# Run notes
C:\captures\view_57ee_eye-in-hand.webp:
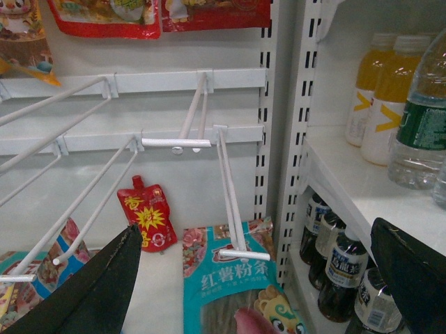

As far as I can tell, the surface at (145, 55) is 17.3 inches from the camera.
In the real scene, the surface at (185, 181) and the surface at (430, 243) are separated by 16.4 inches, point to point.
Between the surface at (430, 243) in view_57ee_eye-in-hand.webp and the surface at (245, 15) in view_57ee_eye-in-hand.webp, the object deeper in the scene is the surface at (245, 15) in view_57ee_eye-in-hand.webp.
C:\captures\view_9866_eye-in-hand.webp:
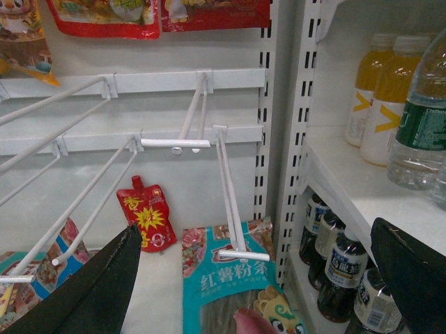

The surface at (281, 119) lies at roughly 22.1 inches from the camera.
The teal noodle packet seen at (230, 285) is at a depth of 19.2 inches.
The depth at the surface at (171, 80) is 17.4 inches.
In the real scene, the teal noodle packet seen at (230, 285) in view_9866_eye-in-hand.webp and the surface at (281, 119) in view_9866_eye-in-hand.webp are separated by 13.0 inches, point to point.
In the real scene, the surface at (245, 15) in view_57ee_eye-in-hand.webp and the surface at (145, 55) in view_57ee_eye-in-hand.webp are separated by 6.6 inches, point to point.
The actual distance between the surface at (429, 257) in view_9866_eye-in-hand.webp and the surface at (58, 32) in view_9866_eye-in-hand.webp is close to 20.3 inches.
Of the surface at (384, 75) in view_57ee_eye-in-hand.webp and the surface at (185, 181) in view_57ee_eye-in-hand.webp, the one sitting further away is the surface at (185, 181) in view_57ee_eye-in-hand.webp.
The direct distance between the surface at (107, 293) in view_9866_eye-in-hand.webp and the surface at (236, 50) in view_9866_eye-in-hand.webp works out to 17.8 inches.
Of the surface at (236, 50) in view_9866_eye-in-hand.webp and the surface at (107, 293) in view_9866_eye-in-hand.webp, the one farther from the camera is the surface at (236, 50) in view_9866_eye-in-hand.webp.
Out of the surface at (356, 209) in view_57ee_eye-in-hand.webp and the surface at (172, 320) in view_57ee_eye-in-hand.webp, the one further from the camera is the surface at (172, 320) in view_57ee_eye-in-hand.webp.
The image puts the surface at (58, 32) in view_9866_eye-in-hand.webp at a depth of 16.2 inches.
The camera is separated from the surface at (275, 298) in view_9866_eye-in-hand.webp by 18.3 inches.
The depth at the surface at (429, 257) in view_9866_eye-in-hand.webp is 3.0 inches.
